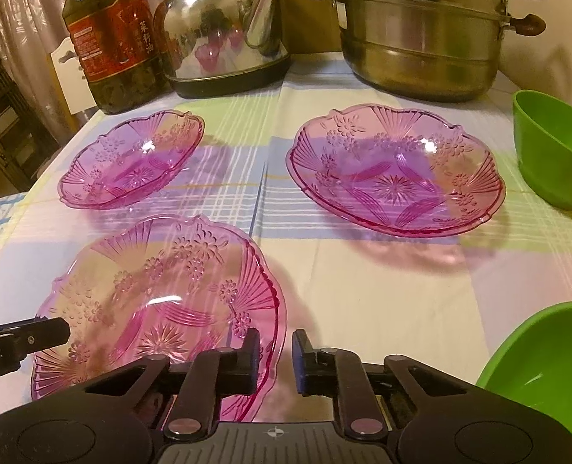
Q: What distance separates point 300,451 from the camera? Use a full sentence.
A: Point 300,451 sits 4.6 centimeters from the camera.
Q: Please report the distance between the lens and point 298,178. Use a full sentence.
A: The estimated depth of point 298,178 from the camera is 23.3 centimeters.
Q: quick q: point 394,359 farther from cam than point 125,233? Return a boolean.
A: false
